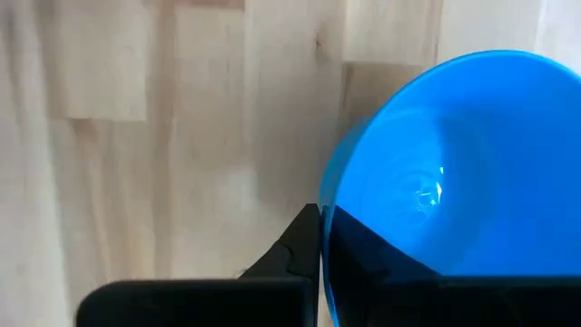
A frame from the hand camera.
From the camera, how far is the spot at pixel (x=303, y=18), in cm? 13.4 centimeters
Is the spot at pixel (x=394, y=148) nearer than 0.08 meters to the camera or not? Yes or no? no
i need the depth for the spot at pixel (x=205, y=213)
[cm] 14.8 centimeters
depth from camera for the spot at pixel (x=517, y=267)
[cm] 13.0 centimeters
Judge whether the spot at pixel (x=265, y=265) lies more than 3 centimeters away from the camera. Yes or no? yes
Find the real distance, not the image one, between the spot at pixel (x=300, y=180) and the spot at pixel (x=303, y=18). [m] 0.076 meters
